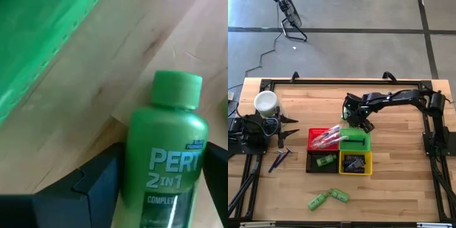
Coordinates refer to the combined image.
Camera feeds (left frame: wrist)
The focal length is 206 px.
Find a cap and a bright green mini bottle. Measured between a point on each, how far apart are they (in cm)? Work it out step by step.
Cap: pixel (177, 88), depth: about 8.5 cm
Bright green mini bottle: pixel (169, 152), depth: about 8.2 cm
Offset in the image plane: about 2.6 cm
Depth offset = 8.5 - 8.2 = 0.3 cm
Straight-line distance = sqrt(offset in the image plane^2 + depth offset^2) = sqrt(2.6^2 + 0.3^2) = 2.6 cm
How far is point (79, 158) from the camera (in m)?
0.10
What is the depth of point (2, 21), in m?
0.07
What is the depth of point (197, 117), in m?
0.09
